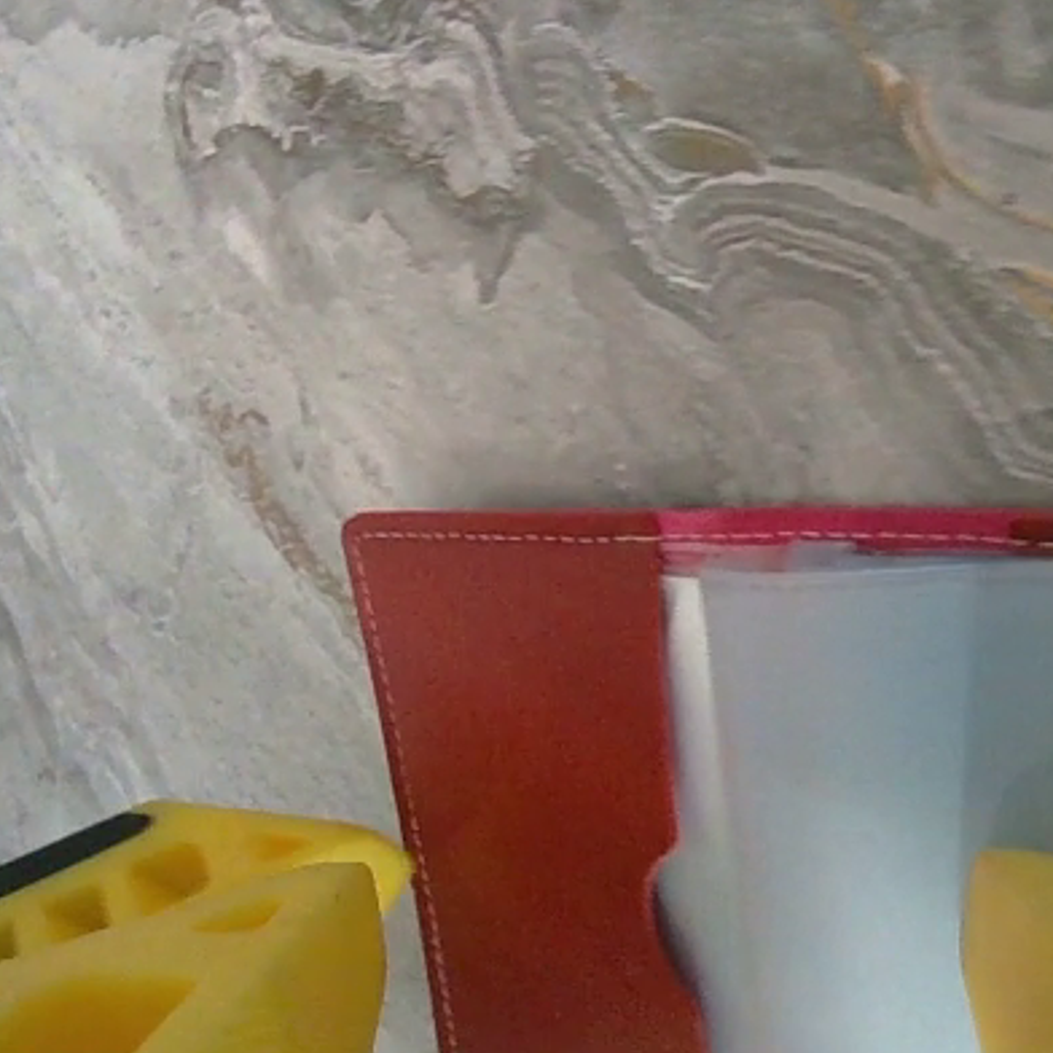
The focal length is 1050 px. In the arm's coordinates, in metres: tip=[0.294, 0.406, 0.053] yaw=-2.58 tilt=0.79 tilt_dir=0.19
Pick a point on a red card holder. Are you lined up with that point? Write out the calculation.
Red card holder: at (511, 627)
Going straight down, the gripper lands at: (864, 791)
Error right in the picture ~ -0.054 m
Error up in the picture ~ 0.010 m
Picture right, in the arm's axes = (cos(yaw), sin(yaw)) = (cos(-2.58), sin(-2.58)) = (-0.846, -0.533)
Picture up, in the arm's axes = (-sin(yaw), cos(yaw)) = (0.533, -0.846)
Move = error right * picture right + error up * picture up = -0.054 * (-0.846, -0.533) + 0.010 * (0.533, -0.846) = (0.051, 0.020) m
Target = tip + move = (0.294, 0.406) + (0.051, 0.020) = (0.345, 0.426) m
Length of the move = sqrt(0.051**2 + 0.020**2) = 0.055 m
Lined up (within 0.02 m)? 0.055 >= 0.02, so no
